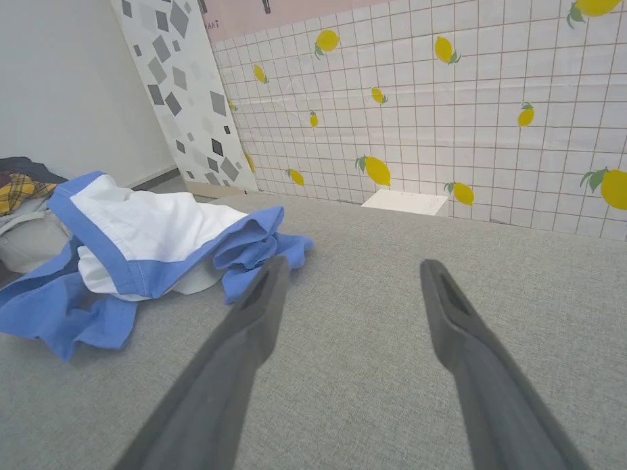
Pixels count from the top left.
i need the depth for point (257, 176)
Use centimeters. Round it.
I'd estimate 138 centimeters.

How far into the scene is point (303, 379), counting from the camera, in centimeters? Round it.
23 centimeters.

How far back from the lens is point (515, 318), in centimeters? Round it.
Around 24 centimeters.

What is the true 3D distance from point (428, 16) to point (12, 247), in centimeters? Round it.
I get 156 centimeters.

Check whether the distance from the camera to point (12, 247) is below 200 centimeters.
yep

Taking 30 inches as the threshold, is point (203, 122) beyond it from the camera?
yep

